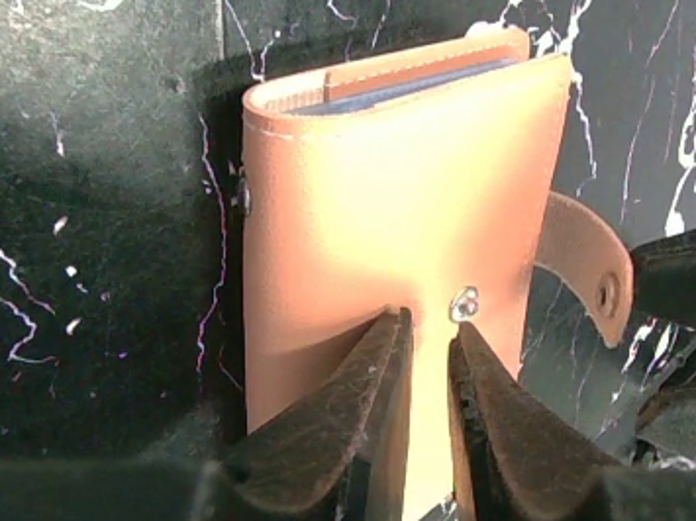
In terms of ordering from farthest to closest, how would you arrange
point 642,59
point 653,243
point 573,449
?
point 642,59, point 653,243, point 573,449

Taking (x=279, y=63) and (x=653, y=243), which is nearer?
(x=279, y=63)

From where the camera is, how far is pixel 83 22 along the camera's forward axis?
9.8 centimetres

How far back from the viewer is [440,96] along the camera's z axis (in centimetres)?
12.6

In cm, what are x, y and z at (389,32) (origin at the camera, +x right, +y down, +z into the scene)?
(0.7, -4.1, 13.6)

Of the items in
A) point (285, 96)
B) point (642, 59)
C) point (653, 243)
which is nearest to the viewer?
point (285, 96)

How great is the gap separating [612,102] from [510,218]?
3.04 inches

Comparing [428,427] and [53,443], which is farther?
[428,427]

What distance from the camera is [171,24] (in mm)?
106

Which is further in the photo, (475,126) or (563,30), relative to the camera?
(563,30)

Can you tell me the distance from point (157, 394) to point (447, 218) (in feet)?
0.20

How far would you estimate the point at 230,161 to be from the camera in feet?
0.41

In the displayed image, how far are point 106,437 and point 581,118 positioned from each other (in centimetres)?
14.2

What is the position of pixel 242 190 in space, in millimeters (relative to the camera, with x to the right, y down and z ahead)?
(-17, -11, 128)

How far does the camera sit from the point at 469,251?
152mm

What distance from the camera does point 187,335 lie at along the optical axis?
5.27 inches

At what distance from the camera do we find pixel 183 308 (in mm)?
130

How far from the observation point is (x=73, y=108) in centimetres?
10.2

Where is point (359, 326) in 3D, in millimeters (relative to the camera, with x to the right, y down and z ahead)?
(2, 12, 138)

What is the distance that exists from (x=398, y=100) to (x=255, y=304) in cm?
4.1

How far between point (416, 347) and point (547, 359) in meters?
0.12

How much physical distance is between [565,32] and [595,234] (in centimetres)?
5.0

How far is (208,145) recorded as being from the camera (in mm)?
120
